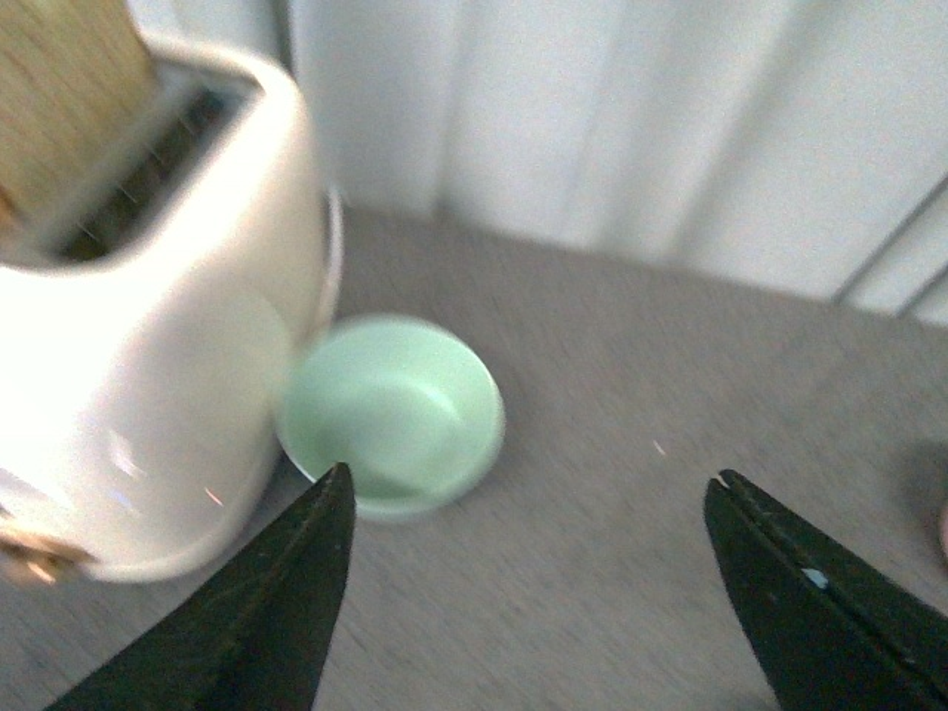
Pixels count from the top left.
Tell me the sideways offset of the cream toaster relative to the end effector. Answer in a sentence.
My estimate is 10.9cm left.

From the wrist camera view, how far is the mint green bowl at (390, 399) from the fingertips? Tell me briefly.
Around 27.5cm, I'd say.

How far must I push the gripper forward so the fingertips line up with the cream toaster? Tell me briefly.
Close to 9.7cm.

